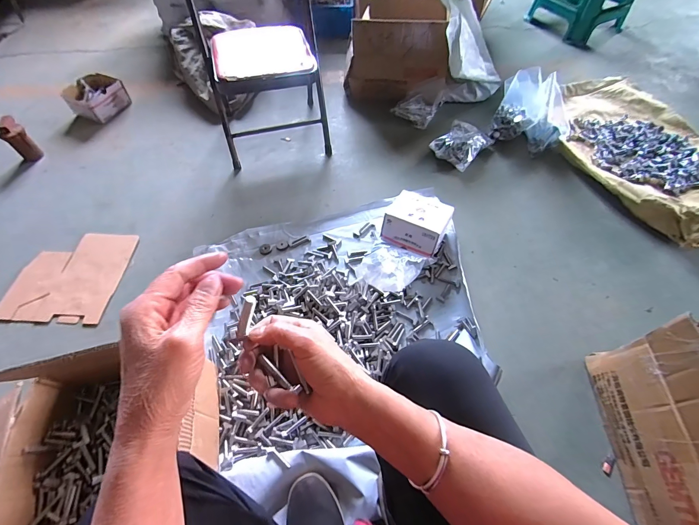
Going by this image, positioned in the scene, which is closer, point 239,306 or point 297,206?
point 239,306

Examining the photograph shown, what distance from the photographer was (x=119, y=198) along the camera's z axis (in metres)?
0.980

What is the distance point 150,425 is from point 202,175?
3.224ft

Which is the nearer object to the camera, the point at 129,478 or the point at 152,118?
the point at 129,478

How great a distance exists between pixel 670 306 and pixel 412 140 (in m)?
0.868

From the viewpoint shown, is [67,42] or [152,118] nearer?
[152,118]

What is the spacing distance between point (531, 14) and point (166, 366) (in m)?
2.100

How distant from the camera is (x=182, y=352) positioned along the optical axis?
0.700 ft

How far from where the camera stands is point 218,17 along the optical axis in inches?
48.54

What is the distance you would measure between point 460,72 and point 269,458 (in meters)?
1.167

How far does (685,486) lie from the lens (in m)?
0.476

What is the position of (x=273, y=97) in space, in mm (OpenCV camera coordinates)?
(-290, -629, 1228)

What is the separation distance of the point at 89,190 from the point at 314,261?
765mm

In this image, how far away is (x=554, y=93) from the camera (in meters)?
0.996

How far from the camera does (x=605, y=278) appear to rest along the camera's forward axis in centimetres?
82.9

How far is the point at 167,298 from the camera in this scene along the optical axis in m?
0.236

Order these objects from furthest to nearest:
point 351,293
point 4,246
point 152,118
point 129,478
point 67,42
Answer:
point 67,42, point 152,118, point 4,246, point 351,293, point 129,478

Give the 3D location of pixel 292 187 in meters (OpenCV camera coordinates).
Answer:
(-0.176, -0.230, 0.992)

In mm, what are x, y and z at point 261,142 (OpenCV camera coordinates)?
(-315, -430, 1152)

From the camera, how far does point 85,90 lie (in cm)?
120.7

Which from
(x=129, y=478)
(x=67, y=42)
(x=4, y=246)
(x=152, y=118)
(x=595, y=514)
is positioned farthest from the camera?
(x=67, y=42)

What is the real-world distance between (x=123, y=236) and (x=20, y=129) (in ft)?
1.777

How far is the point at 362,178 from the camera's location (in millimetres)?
1039
